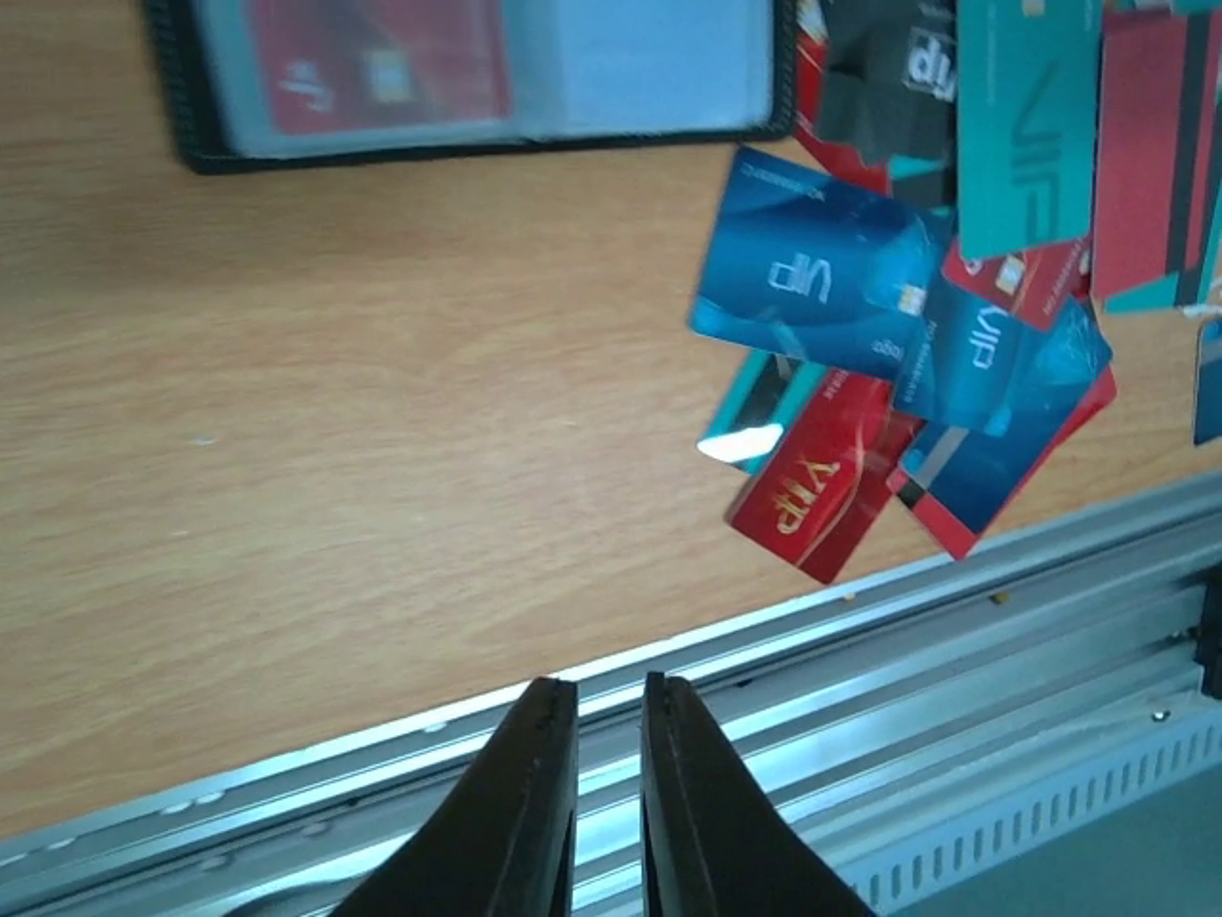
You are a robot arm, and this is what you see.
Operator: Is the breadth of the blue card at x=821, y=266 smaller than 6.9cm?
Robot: Yes
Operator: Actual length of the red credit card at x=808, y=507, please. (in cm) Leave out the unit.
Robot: 6.8
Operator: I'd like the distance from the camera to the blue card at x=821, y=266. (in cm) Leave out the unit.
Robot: 22.5
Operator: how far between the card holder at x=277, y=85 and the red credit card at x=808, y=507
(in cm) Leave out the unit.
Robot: 19.3
